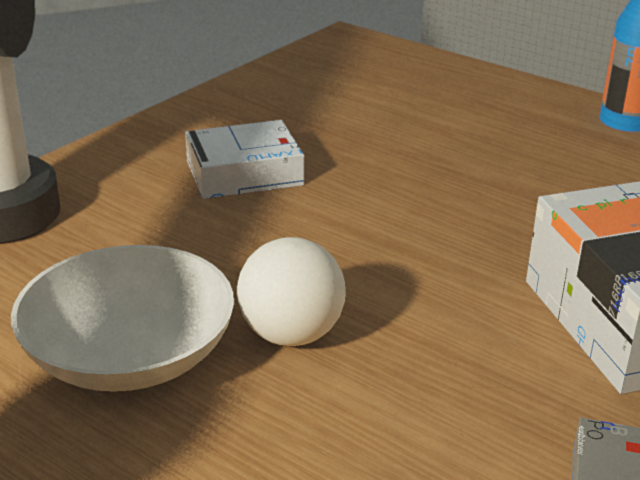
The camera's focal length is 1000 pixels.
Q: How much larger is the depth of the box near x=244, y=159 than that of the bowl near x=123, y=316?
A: 13.3 cm
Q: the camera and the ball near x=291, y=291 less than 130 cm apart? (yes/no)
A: Yes
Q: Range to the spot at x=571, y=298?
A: 63.1 cm
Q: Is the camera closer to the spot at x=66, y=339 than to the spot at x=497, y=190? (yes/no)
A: Yes
